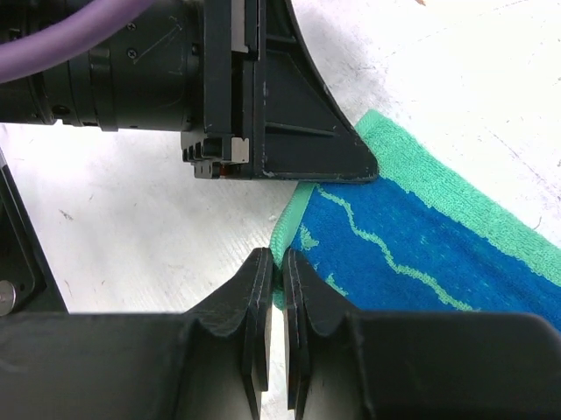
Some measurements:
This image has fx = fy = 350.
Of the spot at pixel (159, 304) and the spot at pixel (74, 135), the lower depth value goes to the spot at pixel (159, 304).
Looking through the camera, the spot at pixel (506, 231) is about 176 millimeters away.
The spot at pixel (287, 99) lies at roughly 162 millimeters from the camera.
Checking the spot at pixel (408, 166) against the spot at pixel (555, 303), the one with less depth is the spot at pixel (555, 303).
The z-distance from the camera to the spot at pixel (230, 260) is 237 millimeters.
